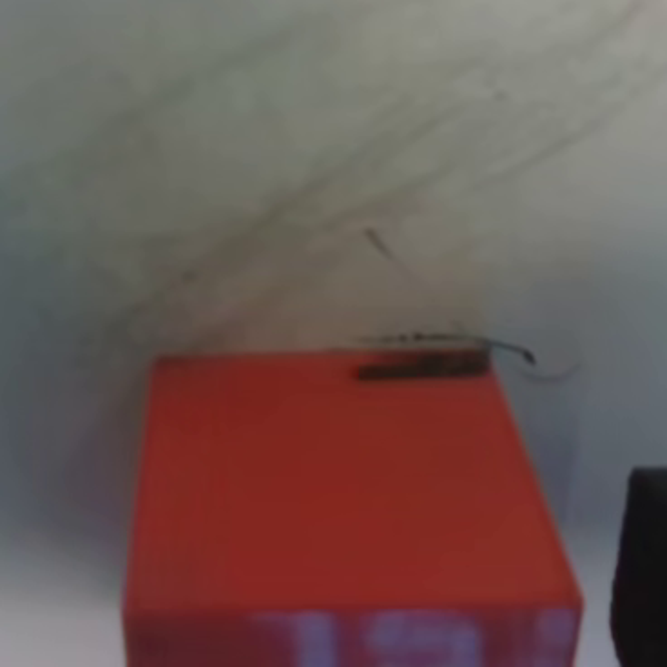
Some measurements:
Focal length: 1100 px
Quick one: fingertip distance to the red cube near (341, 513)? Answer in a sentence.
Measured at the fingertips, my distance to the red cube near (341, 513) is 1.7 centimeters.
